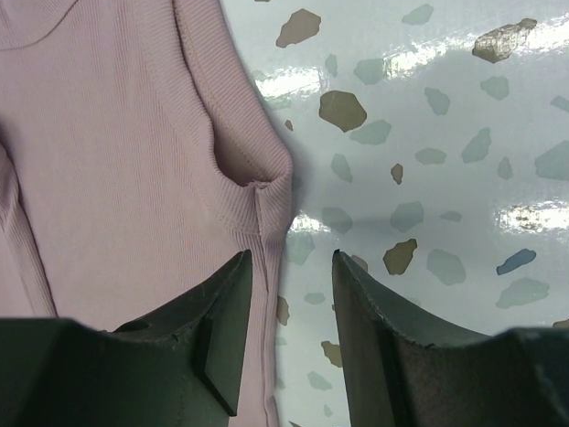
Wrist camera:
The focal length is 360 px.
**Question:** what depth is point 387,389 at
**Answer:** Estimated at 2.4in.

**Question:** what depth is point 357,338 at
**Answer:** Estimated at 3.6in.

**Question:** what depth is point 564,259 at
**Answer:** Estimated at 5.4in.

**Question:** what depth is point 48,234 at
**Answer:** Estimated at 10.3in.

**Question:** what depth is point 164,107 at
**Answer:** Estimated at 7.4in.

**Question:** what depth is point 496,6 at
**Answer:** Estimated at 4.8in.

